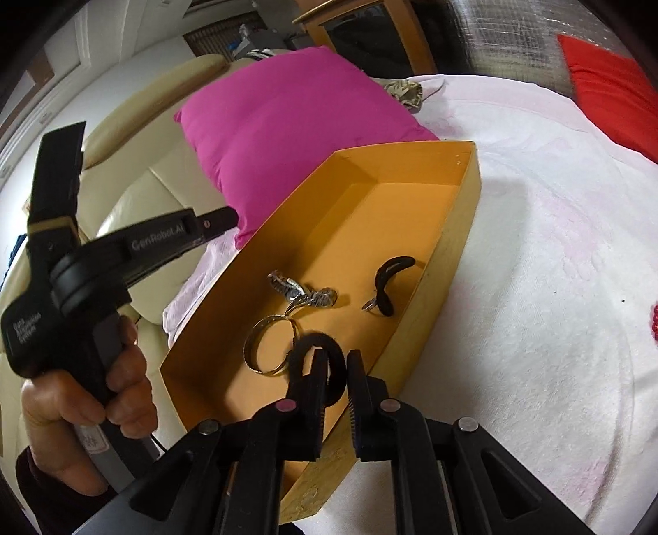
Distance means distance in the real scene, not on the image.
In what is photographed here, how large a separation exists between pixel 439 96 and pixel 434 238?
405 millimetres

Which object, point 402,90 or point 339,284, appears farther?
point 402,90

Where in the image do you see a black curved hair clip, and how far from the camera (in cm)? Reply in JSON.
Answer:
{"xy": [381, 280], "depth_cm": 21.1}

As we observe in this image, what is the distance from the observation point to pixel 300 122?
326 mm

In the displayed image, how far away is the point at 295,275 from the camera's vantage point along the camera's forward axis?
0.295 meters

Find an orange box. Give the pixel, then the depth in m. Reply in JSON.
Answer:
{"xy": [454, 243], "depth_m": 0.175}

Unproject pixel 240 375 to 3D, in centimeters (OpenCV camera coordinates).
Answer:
(-10.0, 9.1, 24.8)

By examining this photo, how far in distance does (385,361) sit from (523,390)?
0.352 ft

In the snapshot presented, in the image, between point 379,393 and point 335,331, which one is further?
point 335,331

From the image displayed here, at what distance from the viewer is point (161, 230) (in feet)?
0.354

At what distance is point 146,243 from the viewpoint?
0.100 metres

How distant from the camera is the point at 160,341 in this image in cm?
44.6

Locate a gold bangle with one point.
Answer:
[263, 348]

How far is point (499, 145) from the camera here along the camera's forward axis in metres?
0.321

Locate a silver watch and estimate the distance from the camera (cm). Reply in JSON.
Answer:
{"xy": [304, 293], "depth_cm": 25.7}

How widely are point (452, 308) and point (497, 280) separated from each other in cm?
5.0

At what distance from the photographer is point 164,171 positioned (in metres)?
0.403

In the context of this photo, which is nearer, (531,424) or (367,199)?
(531,424)

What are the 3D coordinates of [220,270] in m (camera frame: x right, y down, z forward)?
(-0.196, -0.034, 0.403)

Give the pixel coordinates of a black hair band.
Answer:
(296, 350)

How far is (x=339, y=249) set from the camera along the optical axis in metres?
0.285

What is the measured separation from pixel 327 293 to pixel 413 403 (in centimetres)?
12.8
